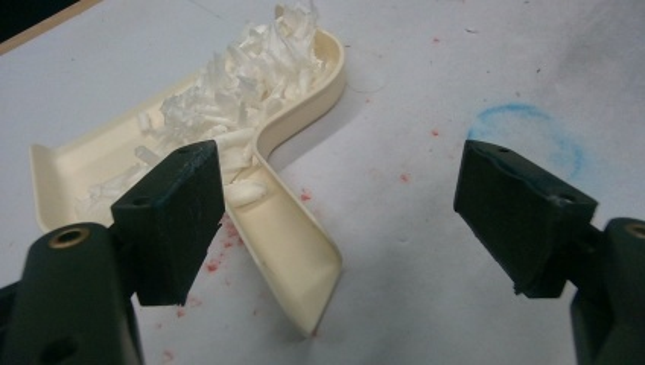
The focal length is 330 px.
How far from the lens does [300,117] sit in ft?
0.55

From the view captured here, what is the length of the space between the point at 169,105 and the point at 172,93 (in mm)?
64

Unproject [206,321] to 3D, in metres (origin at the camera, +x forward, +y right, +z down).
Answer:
(0.131, -0.046, 0.055)

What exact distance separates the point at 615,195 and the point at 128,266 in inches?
6.46

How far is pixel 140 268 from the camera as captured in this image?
7.3 centimetres

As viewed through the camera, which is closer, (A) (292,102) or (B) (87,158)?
(A) (292,102)

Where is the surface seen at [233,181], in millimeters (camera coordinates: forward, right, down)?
(161, -44, -1)

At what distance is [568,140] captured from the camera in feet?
0.47

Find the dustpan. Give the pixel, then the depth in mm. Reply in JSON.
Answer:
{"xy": [294, 228], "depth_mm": 146}

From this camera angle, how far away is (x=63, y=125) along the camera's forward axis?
0.23m

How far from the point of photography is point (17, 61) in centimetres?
29.4

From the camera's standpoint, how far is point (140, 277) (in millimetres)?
74

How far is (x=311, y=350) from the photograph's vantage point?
11.7cm

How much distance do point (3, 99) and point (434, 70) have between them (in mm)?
325

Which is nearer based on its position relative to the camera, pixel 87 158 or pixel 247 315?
pixel 247 315

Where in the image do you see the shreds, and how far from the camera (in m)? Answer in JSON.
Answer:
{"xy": [242, 75], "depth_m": 0.171}

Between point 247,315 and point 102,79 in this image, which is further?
point 102,79

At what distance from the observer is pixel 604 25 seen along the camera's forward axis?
17.5 cm

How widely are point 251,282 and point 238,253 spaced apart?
0.050 ft
